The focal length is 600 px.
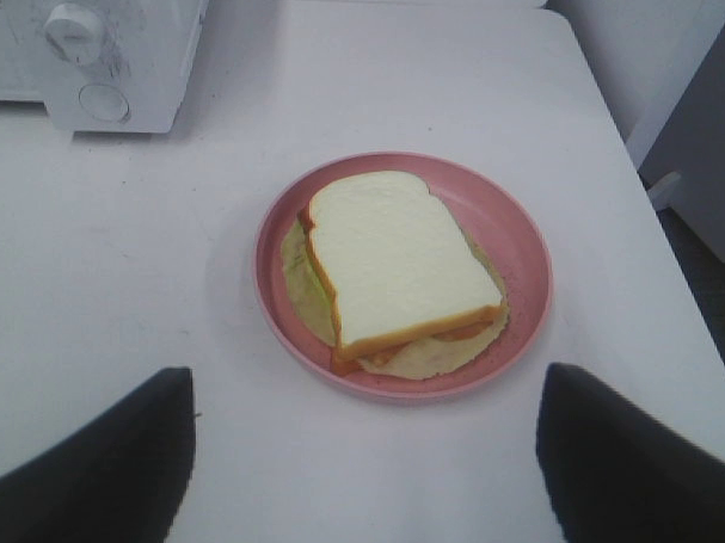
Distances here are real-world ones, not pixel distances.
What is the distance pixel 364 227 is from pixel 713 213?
1116 millimetres

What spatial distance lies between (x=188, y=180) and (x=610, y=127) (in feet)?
1.272

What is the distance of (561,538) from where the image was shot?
33.5cm

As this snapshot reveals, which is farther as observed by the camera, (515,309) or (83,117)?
(83,117)

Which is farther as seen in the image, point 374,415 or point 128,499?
point 374,415

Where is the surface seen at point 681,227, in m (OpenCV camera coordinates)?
(0.720, -0.100, 1.350)

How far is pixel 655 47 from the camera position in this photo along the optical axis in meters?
0.533

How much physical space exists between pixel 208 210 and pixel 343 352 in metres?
0.185

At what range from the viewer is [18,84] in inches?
17.84

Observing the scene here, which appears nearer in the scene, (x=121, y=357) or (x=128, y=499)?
(x=128, y=499)

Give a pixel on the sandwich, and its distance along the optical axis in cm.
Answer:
(398, 259), 38.5 cm

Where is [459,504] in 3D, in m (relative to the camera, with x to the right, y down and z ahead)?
(0.055, 0.132, 0.344)

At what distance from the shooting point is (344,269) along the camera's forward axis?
37.8cm

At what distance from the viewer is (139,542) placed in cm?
9.5

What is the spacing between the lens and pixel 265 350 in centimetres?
39.8

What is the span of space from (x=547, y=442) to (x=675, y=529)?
43 mm

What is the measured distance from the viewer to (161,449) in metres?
0.102

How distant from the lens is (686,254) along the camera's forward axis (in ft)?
4.275
